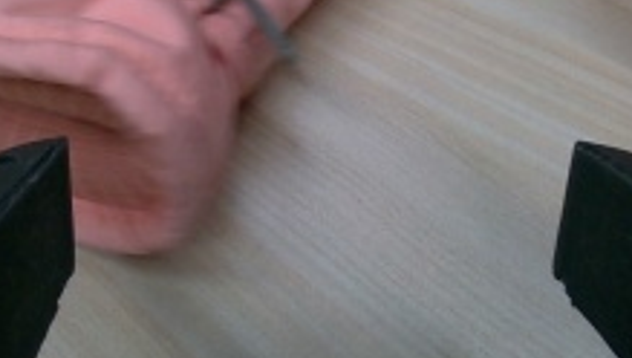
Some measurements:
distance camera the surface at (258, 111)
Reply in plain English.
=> Measured from the camera, the surface at (258, 111) is 0.160 meters away.
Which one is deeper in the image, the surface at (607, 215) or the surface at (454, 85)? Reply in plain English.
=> Comparing the surface at (454, 85) with the surface at (607, 215), the object at greater depth is the surface at (454, 85).
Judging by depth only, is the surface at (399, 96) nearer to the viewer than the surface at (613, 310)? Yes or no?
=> No.
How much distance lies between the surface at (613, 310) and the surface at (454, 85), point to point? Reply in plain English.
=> From the surface at (613, 310) to the surface at (454, 85) it is 0.087 meters.
